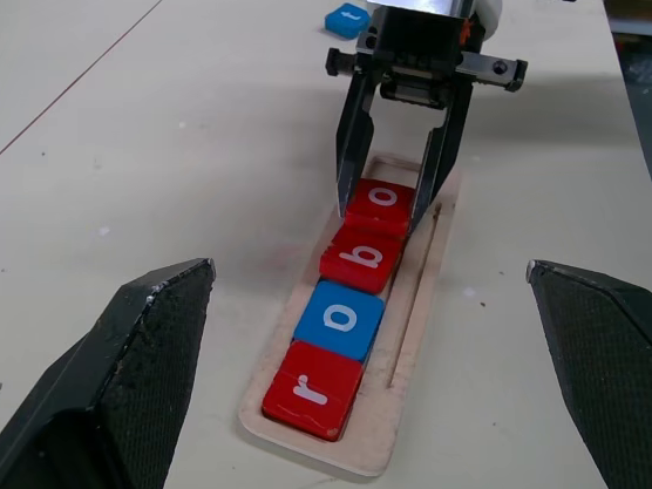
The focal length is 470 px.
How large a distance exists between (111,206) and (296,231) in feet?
0.331

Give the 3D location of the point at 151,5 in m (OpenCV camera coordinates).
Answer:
(-0.149, -0.205, 0.391)

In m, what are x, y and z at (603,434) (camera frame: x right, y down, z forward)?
(0.046, 0.031, 0.075)

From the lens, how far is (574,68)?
335mm

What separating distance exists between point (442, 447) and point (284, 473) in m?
0.058

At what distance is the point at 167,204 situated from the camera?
0.249m

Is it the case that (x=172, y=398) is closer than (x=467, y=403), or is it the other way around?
(x=172, y=398)

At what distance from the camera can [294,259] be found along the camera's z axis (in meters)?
0.227

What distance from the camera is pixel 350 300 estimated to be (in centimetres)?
20.1

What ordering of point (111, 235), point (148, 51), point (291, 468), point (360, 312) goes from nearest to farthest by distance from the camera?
point (291, 468) < point (360, 312) < point (111, 235) < point (148, 51)

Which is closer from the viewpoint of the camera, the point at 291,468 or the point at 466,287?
the point at 291,468

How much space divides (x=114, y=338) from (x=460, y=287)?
173 mm

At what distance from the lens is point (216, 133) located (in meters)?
0.286

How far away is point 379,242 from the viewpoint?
217mm

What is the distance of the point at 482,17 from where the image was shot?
0.694 ft

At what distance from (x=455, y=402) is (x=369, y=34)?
0.162m

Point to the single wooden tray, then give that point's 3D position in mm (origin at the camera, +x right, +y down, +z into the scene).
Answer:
[418, 330], at (39, 36, 197)

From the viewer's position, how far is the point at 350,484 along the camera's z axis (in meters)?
0.161
